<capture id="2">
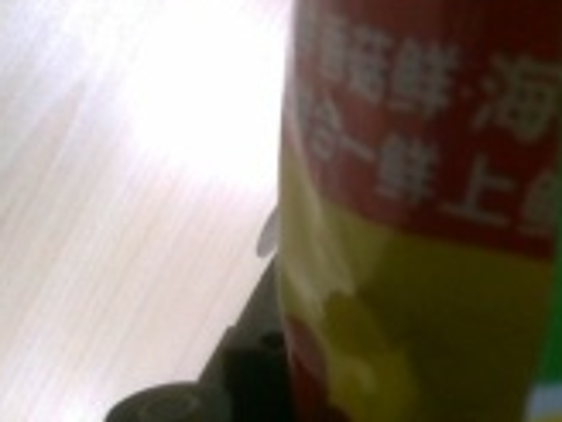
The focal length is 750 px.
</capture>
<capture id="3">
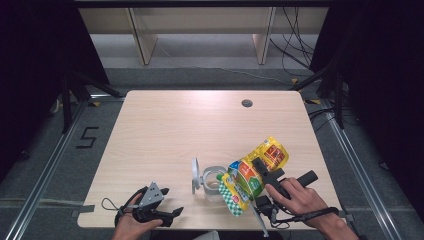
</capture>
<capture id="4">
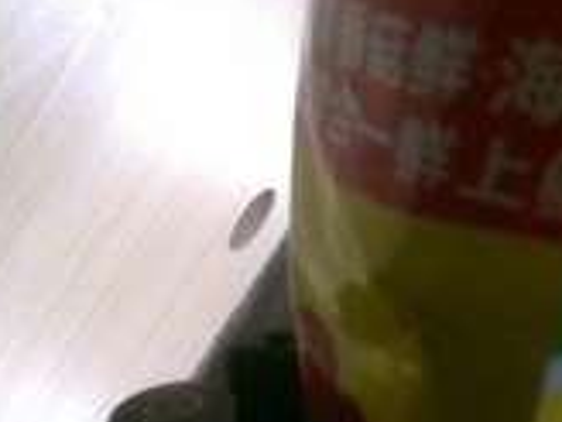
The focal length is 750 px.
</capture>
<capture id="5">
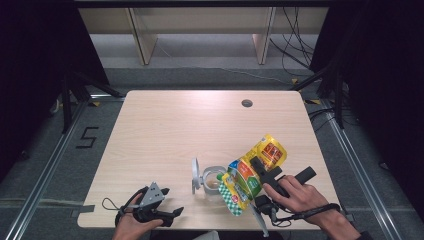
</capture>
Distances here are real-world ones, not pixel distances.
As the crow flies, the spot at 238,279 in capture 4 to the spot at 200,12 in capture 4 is 29.7 cm.
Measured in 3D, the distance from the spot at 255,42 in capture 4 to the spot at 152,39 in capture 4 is 8.5 cm.
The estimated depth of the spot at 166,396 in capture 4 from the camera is 7.8 cm.
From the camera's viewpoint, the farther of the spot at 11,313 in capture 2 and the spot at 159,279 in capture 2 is the spot at 159,279 in capture 2.
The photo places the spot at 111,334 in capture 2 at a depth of 39.4 cm.
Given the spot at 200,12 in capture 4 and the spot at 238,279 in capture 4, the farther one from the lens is the spot at 238,279 in capture 4.
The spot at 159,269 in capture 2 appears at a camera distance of 40.3 cm.
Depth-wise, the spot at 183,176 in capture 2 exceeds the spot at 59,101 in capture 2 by 10.3 cm.
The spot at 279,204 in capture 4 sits 56.7 cm from the camera.
